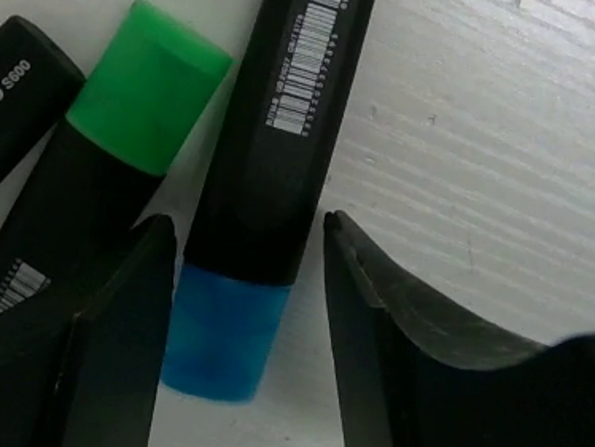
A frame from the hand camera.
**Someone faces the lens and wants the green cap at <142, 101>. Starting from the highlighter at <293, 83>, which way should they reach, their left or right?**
Right

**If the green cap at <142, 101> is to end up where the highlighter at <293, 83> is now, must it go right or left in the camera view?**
Right

